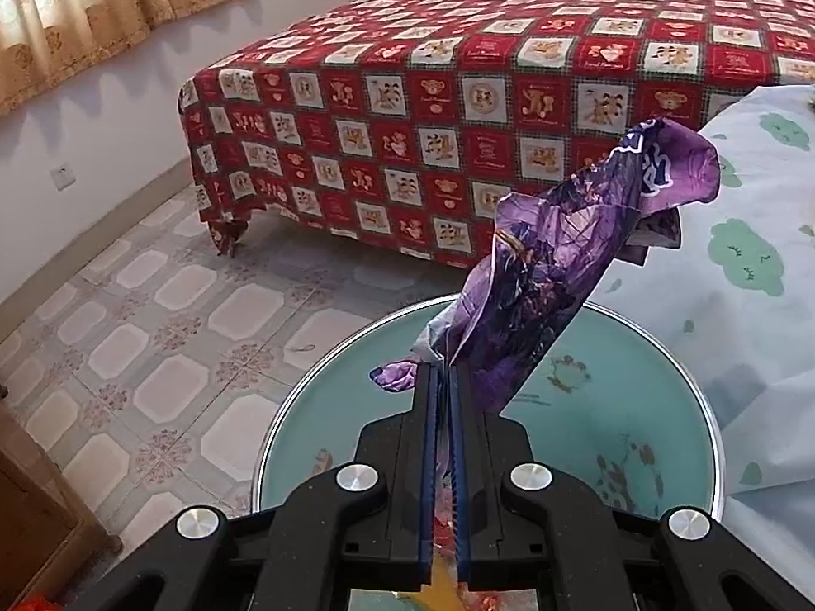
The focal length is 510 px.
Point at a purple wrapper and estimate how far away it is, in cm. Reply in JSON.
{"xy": [556, 241], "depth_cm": 13.6}
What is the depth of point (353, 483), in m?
0.07
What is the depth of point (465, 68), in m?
0.78
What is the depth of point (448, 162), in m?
0.91
